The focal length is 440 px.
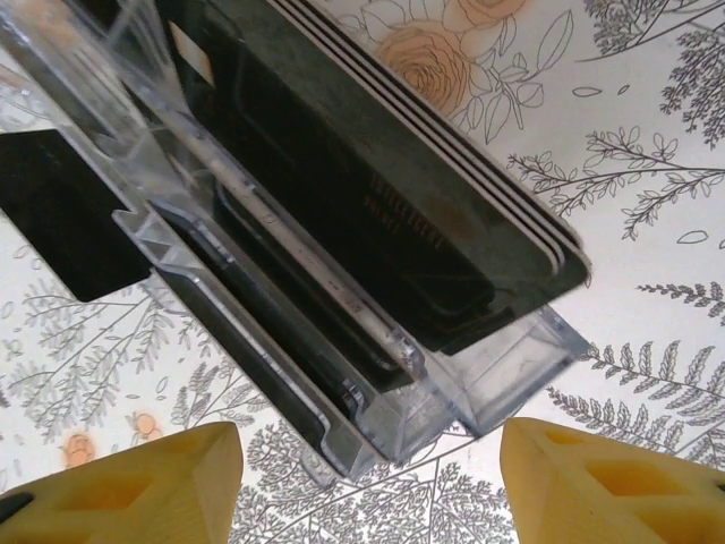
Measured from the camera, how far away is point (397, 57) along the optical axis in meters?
0.165

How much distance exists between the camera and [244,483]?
19.3cm

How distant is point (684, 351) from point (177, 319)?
0.649ft

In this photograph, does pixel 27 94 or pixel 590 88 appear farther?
pixel 27 94

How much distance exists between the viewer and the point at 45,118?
8.29 inches

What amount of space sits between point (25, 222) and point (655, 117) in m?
0.191

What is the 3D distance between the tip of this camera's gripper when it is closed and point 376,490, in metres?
0.099

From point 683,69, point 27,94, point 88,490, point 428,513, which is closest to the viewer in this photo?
point 88,490

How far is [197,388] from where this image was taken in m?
0.197

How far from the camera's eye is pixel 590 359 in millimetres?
154

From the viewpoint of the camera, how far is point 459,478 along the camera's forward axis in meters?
0.168

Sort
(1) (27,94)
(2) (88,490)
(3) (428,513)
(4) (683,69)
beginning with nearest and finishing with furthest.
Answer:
(2) (88,490), (4) (683,69), (3) (428,513), (1) (27,94)

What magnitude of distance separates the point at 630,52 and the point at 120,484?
18.2cm

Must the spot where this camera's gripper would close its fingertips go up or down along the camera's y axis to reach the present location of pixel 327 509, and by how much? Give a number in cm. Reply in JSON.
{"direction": "down", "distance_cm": 6.4}

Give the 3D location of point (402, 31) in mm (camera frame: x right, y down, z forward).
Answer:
(14, -90, 164)

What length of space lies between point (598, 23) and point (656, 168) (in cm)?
5.2

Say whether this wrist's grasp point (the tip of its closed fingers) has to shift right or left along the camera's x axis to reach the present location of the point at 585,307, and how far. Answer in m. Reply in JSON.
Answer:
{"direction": "right", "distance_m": 0.075}

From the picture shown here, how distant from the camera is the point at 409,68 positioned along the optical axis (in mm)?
164

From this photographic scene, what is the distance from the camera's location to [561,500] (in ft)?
0.221

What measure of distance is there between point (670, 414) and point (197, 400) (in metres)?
0.185

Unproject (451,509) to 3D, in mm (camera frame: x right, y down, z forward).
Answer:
(33, 92, 170)

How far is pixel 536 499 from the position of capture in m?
0.077

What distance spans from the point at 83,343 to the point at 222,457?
17.0cm

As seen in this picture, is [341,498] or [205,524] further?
[341,498]

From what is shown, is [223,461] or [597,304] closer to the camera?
[223,461]

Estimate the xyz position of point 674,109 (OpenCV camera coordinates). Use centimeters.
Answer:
(10.1, -5.3, 14.3)

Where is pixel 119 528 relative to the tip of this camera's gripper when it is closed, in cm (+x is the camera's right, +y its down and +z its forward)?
(-3.3, -0.2, -3.7)
